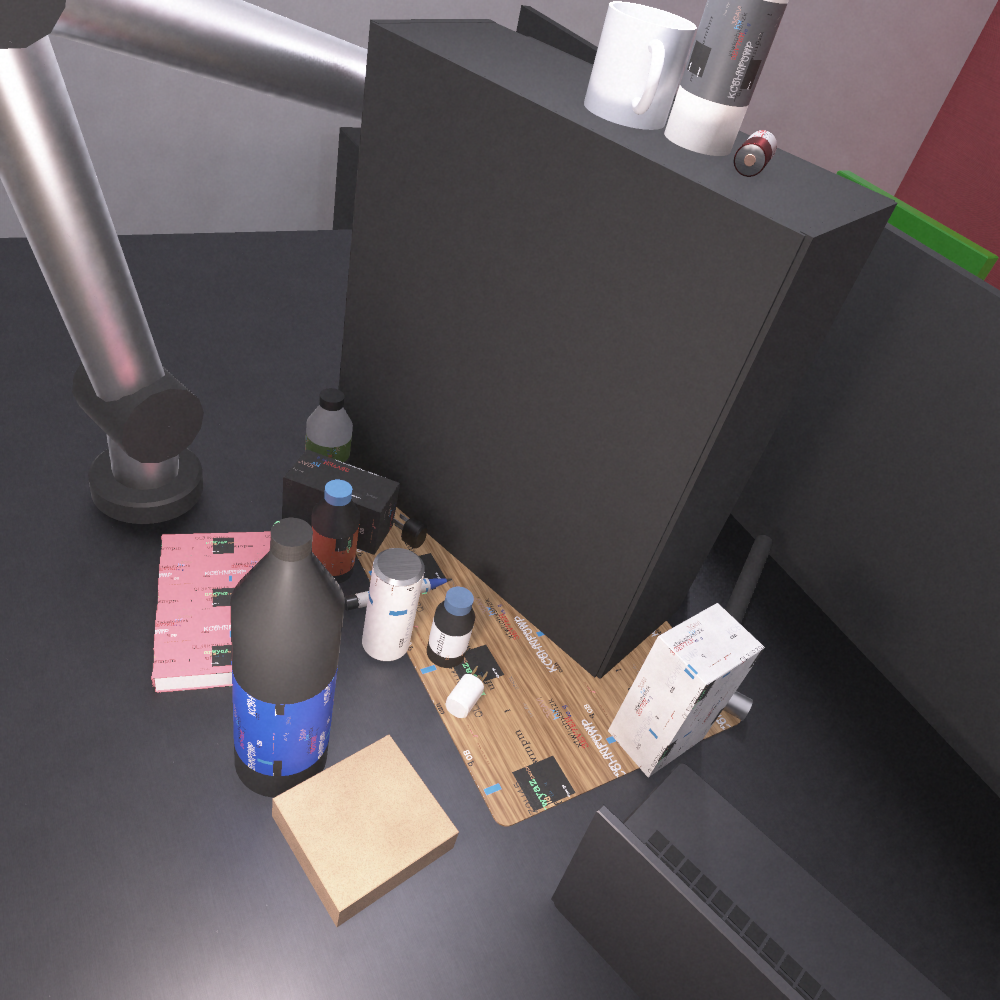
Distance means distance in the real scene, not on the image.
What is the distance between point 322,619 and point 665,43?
53.7 cm

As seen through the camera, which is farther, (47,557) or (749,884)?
(47,557)

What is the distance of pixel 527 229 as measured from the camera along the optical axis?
0.749 meters

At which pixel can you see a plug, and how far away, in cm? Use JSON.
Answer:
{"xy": [465, 694], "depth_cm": 84.6}

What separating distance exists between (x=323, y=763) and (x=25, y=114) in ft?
2.009

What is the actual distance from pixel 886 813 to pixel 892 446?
0.444 metres

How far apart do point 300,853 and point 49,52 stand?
0.690 m

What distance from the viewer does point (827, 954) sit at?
29.20 inches

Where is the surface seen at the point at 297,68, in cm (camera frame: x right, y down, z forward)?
(-20.4, -43.5, 81.1)

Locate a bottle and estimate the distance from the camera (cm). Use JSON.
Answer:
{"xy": [336, 530], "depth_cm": 90.2}

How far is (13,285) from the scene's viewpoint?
4.199ft

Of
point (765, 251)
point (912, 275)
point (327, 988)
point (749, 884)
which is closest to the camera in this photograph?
point (765, 251)

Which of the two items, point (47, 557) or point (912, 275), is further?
point (912, 275)

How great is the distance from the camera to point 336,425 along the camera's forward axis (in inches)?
39.24

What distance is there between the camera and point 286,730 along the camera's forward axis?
2.241ft

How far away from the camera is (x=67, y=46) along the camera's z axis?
98.31 inches

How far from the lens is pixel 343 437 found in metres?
1.007

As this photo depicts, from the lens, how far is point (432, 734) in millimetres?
840

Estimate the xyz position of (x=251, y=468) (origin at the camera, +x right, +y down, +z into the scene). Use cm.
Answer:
(-33.4, -4.2, 108.1)
